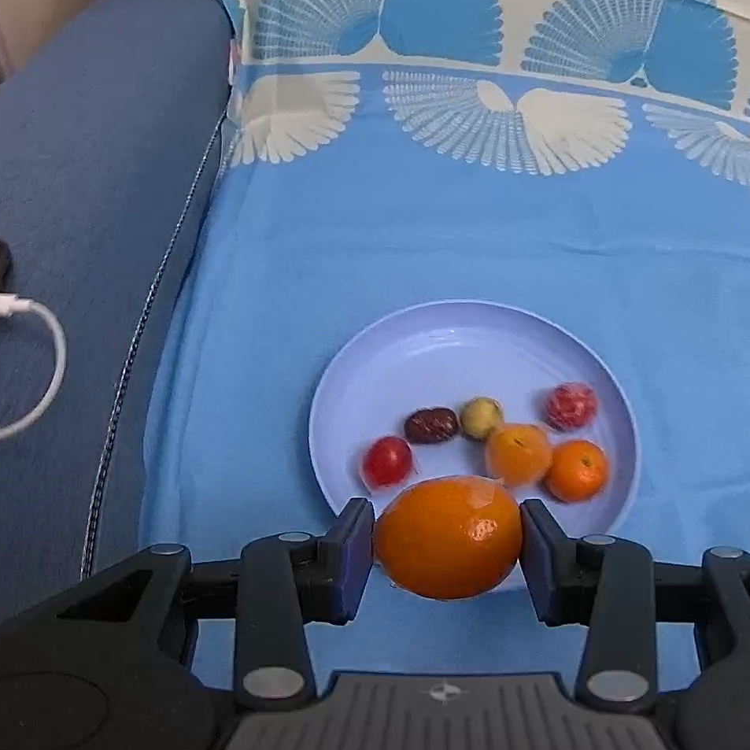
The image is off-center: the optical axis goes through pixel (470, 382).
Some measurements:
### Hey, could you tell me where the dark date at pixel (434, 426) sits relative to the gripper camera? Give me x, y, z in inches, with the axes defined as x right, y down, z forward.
(-0.4, 1.3, 13.6)

